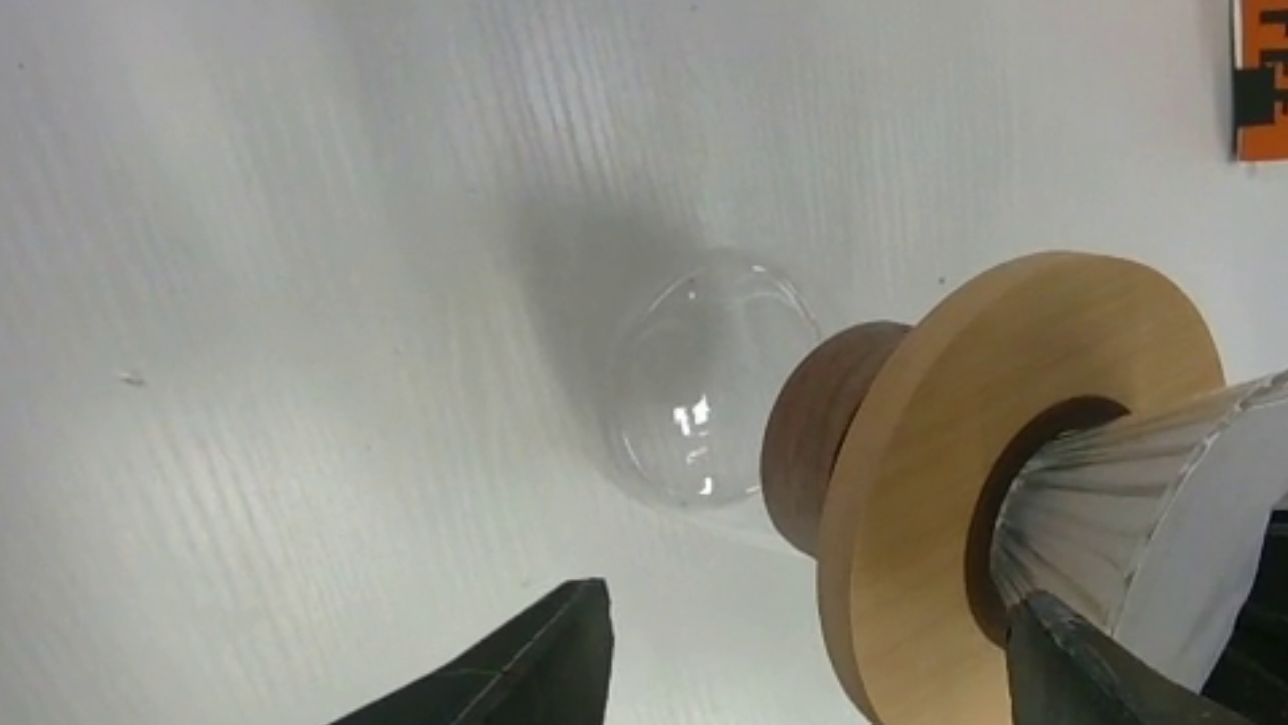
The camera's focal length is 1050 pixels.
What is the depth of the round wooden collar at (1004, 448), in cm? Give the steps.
Actual span ≈ 10.5 cm
Edge pixels: (862, 710), (1109, 258)
Apparent span = √((1109 − 862)² + (710 − 258)²) = 515 px
Distance from the camera = focal length × actual span / apparent span = 1050 × 10.5 / 515 = 21.4 cm
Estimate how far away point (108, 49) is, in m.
0.226
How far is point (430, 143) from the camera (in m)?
0.270
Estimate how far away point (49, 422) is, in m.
0.239
